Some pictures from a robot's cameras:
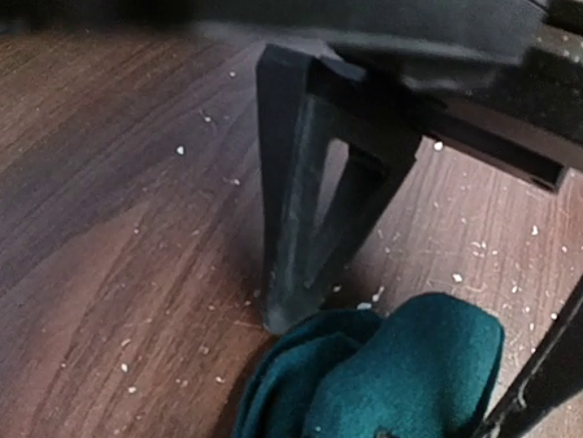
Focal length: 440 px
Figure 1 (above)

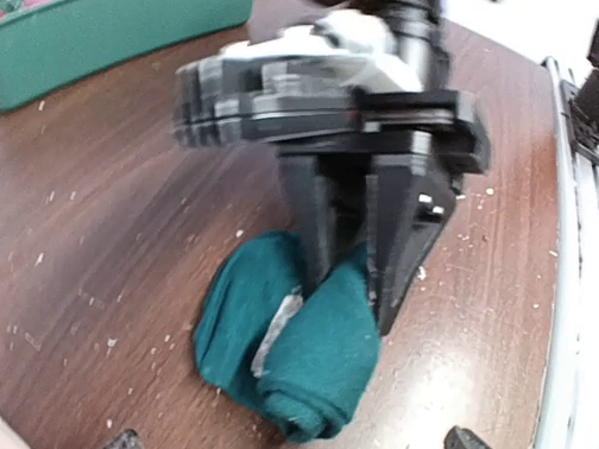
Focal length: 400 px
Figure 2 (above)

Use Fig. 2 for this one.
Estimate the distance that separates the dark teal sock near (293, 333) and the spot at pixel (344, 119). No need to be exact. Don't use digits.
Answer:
eighty-one millimetres
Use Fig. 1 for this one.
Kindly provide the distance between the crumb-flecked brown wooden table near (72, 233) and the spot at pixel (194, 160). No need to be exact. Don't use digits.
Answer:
fifty-four millimetres
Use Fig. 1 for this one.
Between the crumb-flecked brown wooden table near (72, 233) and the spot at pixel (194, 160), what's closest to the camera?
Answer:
the crumb-flecked brown wooden table near (72, 233)
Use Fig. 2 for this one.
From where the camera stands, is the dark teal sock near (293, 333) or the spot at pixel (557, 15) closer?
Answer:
the dark teal sock near (293, 333)
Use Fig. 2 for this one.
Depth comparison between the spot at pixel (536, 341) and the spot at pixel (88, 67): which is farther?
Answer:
the spot at pixel (88, 67)
